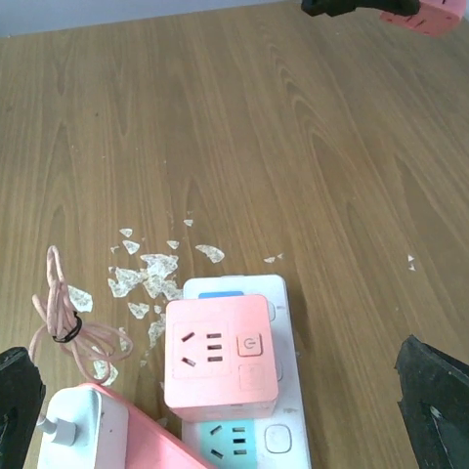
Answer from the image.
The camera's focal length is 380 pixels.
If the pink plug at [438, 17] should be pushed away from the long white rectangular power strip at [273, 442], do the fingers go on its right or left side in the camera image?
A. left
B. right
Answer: A. left
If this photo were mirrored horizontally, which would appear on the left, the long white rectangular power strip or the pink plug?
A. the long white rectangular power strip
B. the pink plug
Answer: B. the pink plug
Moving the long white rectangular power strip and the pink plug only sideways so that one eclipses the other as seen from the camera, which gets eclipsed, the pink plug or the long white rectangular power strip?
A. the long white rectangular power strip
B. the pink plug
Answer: B. the pink plug
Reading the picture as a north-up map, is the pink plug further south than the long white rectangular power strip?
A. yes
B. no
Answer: B. no
